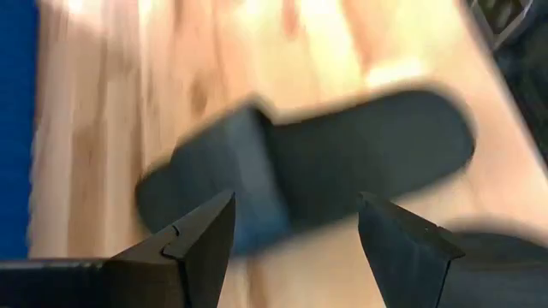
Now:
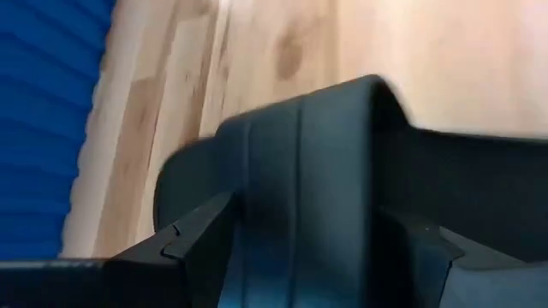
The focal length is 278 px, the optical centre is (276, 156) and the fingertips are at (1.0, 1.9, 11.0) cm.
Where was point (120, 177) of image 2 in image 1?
[80, 204]
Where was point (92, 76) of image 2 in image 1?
[28, 131]
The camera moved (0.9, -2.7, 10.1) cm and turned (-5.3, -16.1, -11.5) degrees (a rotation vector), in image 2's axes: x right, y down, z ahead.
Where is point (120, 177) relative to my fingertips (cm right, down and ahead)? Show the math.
Match in image 1: (80, 204)
Lens distortion: small
With the camera's turn undone = (80, 204) rotated by (5.3, 16.1, 11.5) degrees = (178, 146)
Parallax in x = 178 − 120 = 58 px
Pixels from centre = 178 − 276 = -98 px
Depth = (focal length × move right − pixels from centre × move ahead) / parallax = (278 × 0.9 − (-98) × 10.1) / 58 = (250.2 − (-989.8)) / 58 = 1240 / 58 = 21.4 cm
Right of the camera = (x − centre x) × depth / focal length = (120 − 276) × 21.4 / 278 = -12.0 cm
Down from the camera = (y − centre y) × depth / focal length = (177 − 156) × 21.4 / 278 = 1.6 cm
Offset = (right, down, depth) − fingertips = (-12.0, 1.6, 21.4) − (1.0, 1.9, 11.0) = (-13.0, -0.3, 10.4) cm
Would the fingertips close on that exact spot? no
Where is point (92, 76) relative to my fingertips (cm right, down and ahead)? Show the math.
Match in image 1: (28, 131)
Lens distortion: small
With the camera's turn undone = (28, 131) rotated by (5.3, 16.1, 11.5) degrees = (149, 77)
Parallax in x = 149 − 92 = 57 px
Pixels from centre = 149 − 276 = -127 px
Depth = (focal length × move right − pixels from centre × move ahead) / parallax = (278 × 0.9 − (-127) × 10.1) / 57 = (250.2 − (-1282.7)) / 57 = 1532.9 / 57 = 26.9 cm
Right of the camera ≈ -18.1 cm
Down from the camera ≈ -7.8 cm
Offset = (right, down, depth) − fingertips = (-18.1, -7.8, 26.9) − (1.0, 1.9, 11.0) = (-19.1, -9.7, 15.9) cm
Would the fingertips close on that exact spot? no
